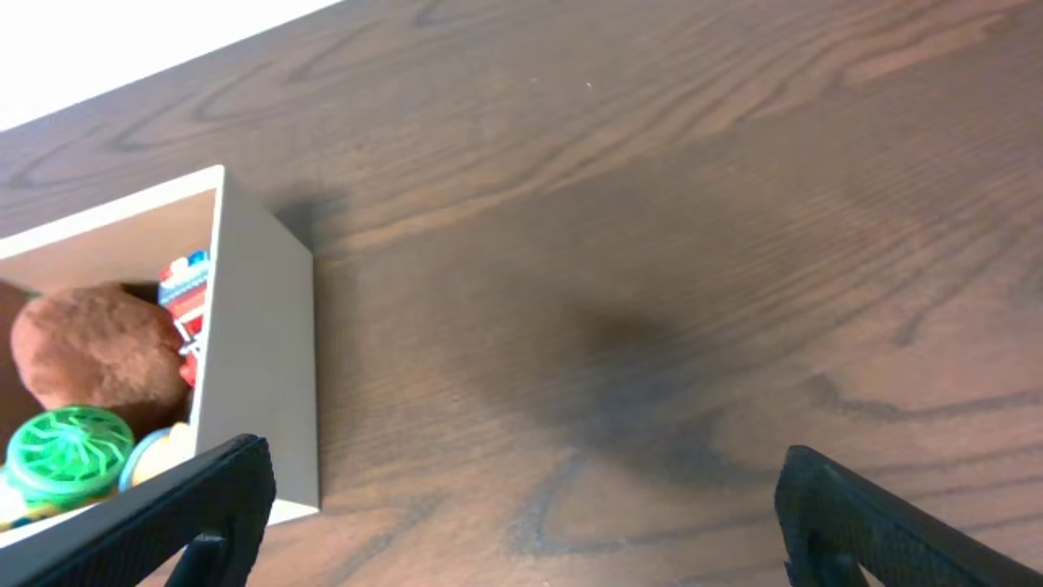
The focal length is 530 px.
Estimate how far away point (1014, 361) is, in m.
0.26
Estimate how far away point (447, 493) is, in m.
0.29
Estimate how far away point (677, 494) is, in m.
0.27
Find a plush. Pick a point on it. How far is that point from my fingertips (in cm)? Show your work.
Where the fingertips would meet: pixel (515, 485), depth: about 9.5 cm
Plush: pixel (95, 339), depth: about 30.0 cm
Forward = object depth - fingertip depth = 30.0 - 9.5 = 20.5 cm
Right of the fingertips: about -24.1 cm
Down from the fingertips: about -0.7 cm
Straight-line distance = sqrt(forward^2 + right^2 + down^2) = sqrt(20.5^2 + (-24.1)^2 + (-0.7)^2) = 31.6 cm
